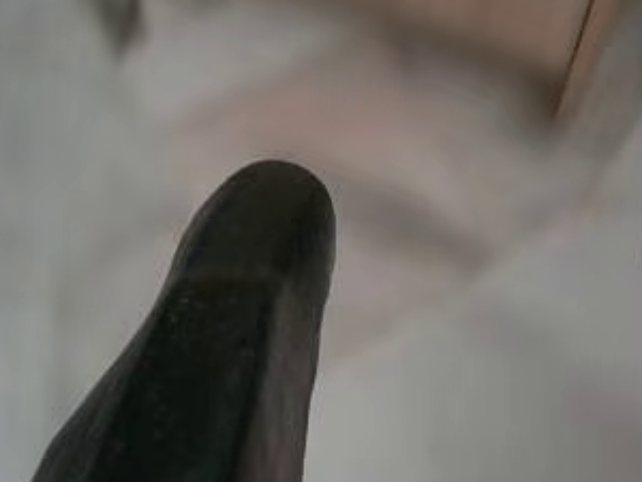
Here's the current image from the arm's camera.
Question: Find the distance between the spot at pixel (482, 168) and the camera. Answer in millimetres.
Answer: approx. 882 mm

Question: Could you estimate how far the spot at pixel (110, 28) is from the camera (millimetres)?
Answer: approx. 977 mm

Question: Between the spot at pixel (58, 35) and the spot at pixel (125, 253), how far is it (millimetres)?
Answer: approx. 283 mm

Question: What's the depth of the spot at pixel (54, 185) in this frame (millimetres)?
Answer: approx. 889 mm

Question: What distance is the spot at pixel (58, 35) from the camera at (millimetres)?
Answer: approx. 973 mm

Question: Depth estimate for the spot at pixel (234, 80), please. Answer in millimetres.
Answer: approx. 939 mm

